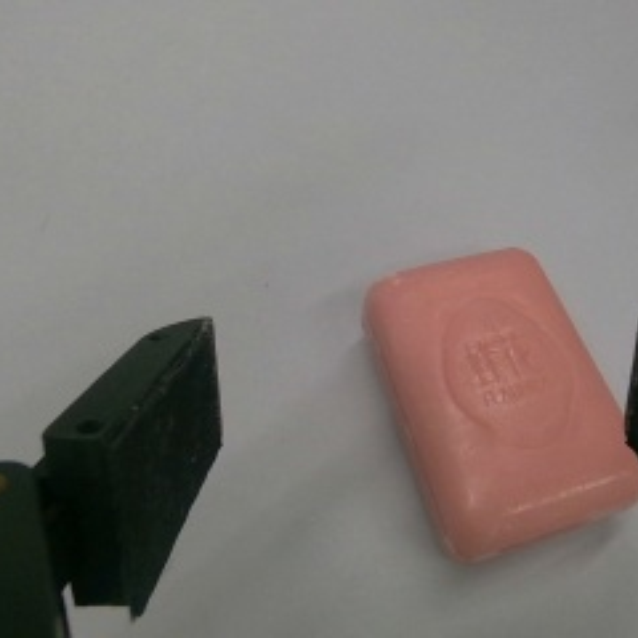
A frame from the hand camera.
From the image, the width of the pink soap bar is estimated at 5.0 cm.
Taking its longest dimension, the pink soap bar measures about 7.3 cm.
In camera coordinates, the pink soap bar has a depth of 13.2 cm.
